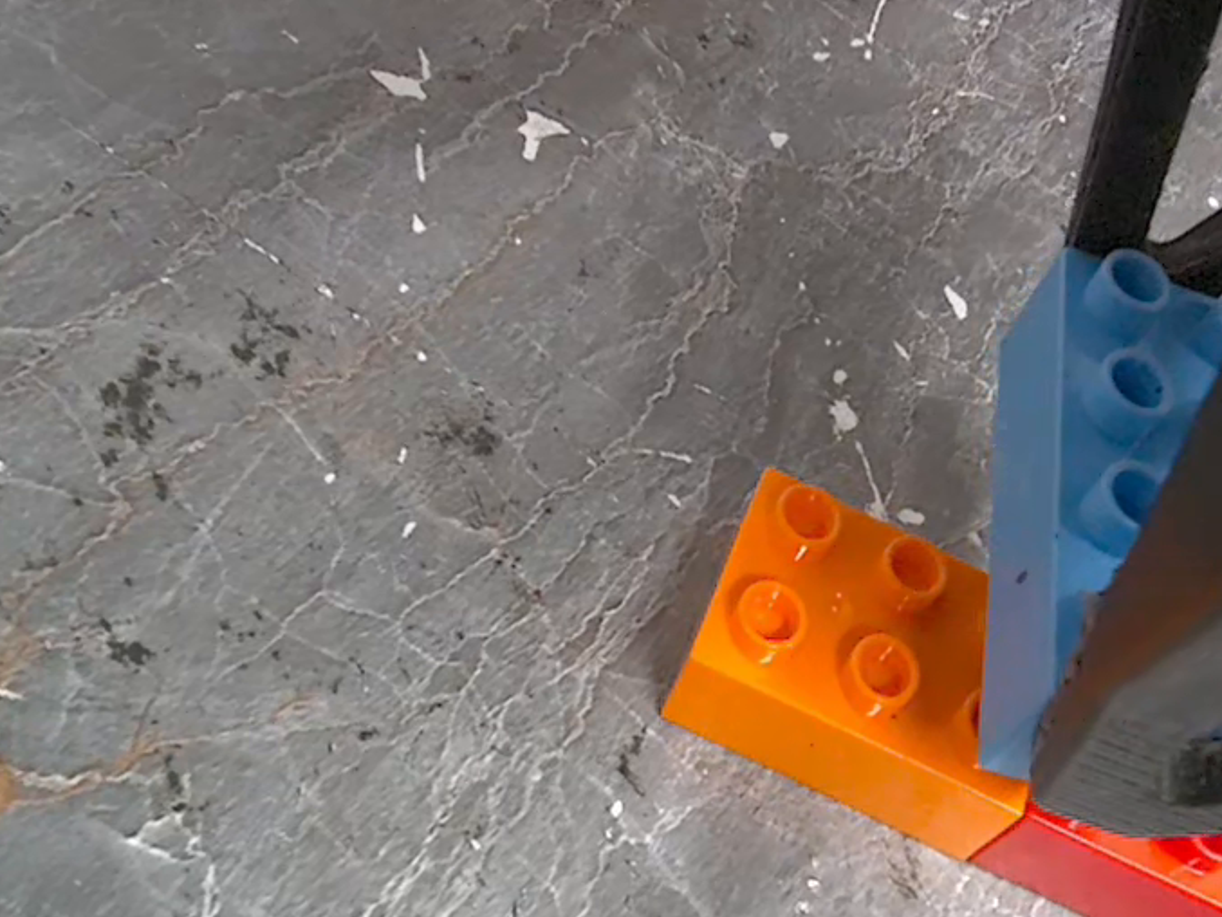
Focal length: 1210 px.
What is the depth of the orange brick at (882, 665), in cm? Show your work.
Physical size: about 3.5 cm
Opposite edges: (823, 792), (937, 551)
Size in the image = sqrt((937 - 823)^2 + (792 - 551)^2) = 267 px
Distance = focal length * physical size / size in the image = 1210 * 3.5 / 267 = 15.9 cm
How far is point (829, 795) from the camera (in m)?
0.172
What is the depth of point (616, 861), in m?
0.162
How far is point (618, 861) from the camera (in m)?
0.162
